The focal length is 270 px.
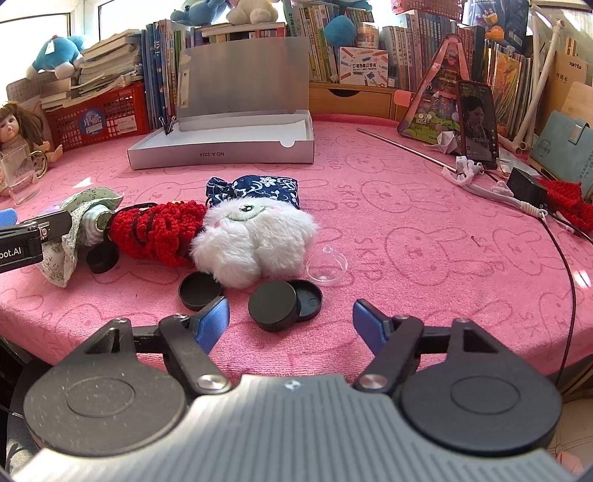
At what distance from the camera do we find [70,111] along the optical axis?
0.545m

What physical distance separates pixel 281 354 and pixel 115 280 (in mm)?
157

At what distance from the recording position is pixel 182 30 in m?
0.502

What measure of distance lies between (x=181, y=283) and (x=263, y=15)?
65.2 centimetres

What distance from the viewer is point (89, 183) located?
1.212ft

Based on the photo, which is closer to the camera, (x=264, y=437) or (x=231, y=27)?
(x=264, y=437)

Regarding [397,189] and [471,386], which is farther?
[397,189]

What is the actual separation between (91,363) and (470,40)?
879mm

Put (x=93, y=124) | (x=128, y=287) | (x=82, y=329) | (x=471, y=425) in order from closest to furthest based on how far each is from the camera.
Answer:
(x=471, y=425) → (x=82, y=329) → (x=128, y=287) → (x=93, y=124)

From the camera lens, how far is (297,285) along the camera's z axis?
19.7 cm

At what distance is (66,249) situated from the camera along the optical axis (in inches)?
6.81

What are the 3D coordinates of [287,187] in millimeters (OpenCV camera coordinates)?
(-6, -49, 273)

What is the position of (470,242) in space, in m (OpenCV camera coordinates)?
(0.181, 0.007, 0.242)

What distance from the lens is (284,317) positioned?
16.3cm

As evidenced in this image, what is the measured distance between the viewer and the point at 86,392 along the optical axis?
4.1cm

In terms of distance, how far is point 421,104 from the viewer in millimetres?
476

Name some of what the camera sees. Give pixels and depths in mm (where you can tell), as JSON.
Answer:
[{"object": "black round tin", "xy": [274, 305], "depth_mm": 170}, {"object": "clear dome cap", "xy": [327, 265]}, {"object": "propped phone", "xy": [478, 122], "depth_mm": 386}, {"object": "black cable", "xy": [573, 296]}, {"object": "blue floral pouch", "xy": [259, 185], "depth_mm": 265}, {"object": "open grey box", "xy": [222, 151], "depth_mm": 379}]

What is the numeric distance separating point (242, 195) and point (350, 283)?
0.416 feet
